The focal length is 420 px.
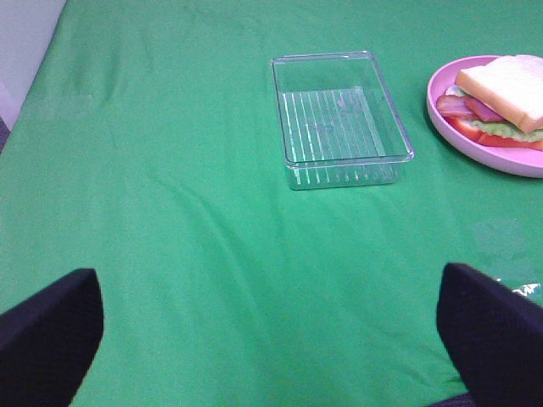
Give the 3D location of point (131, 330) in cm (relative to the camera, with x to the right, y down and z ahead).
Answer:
(-11.9, 12.5, 36.4)

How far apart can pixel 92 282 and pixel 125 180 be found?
1.238 ft

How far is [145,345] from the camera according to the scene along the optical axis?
0.355m

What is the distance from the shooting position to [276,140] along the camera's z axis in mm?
514

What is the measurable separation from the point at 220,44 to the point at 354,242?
0.394 meters

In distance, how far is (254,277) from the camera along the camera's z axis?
39.5 centimetres

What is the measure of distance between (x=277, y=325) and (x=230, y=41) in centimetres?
45.8

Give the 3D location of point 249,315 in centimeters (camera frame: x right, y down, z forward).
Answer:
(-1.8, 11.6, 37.1)

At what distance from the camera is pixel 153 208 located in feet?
1.467

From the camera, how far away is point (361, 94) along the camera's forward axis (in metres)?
0.569

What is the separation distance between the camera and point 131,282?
39.2 centimetres

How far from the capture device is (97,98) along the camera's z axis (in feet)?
1.853

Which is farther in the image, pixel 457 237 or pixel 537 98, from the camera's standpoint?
pixel 537 98

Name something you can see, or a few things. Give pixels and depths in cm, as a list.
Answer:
- sandwich [500, 105]: 47.7 cm

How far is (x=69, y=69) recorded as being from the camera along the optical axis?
60.6 cm

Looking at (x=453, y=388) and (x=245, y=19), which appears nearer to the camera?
(x=453, y=388)

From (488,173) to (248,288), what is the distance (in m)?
0.303

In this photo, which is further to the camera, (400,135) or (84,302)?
(400,135)
